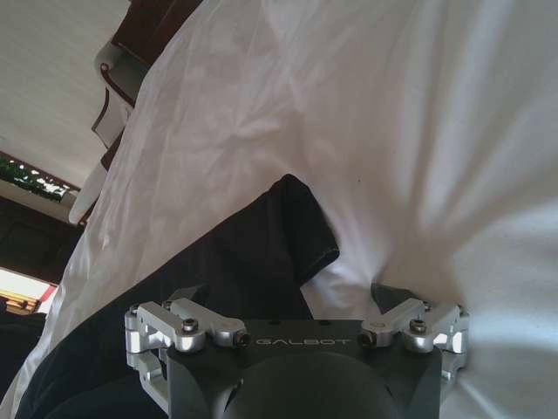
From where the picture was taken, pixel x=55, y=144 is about 386.5 cm away.
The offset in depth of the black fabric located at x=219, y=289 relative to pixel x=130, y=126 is -93.4 cm.
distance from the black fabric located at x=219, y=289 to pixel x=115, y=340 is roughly 16.1 cm
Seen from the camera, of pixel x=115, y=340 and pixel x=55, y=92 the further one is pixel x=55, y=92.
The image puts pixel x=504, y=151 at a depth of 15.3 cm.
